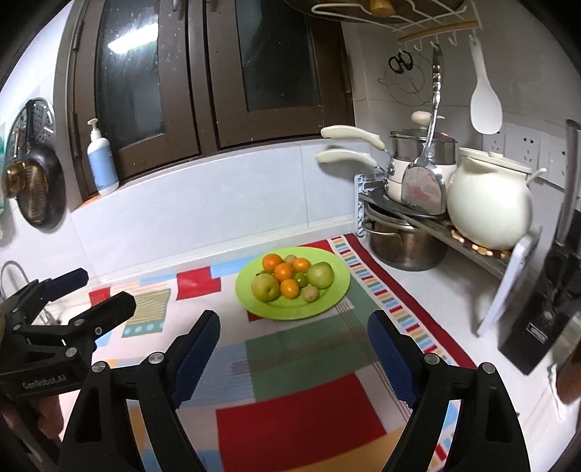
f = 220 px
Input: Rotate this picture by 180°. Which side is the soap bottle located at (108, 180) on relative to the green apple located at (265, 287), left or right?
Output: right
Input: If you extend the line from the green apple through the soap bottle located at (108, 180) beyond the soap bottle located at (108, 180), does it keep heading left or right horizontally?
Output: left
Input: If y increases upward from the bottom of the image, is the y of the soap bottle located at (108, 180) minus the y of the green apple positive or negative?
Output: positive
